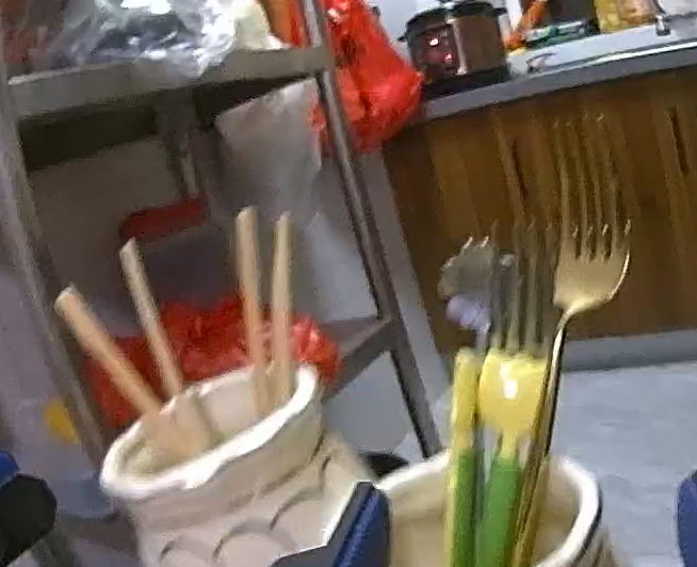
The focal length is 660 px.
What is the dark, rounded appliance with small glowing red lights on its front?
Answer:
It appears to be an electric cooker.
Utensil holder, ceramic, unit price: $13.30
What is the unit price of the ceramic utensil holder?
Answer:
$13.30
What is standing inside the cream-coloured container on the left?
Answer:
Wooden chopsticks
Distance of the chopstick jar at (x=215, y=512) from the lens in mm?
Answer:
181 mm
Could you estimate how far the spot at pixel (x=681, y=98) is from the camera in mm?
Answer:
1303 mm
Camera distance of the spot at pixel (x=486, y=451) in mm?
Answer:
196 mm
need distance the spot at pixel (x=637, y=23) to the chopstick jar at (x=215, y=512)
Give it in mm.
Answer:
2042 mm
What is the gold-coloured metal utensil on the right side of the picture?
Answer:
A fork
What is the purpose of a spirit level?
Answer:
A spirit level is used to check whether a surface is perfectly horizontal or vertical.
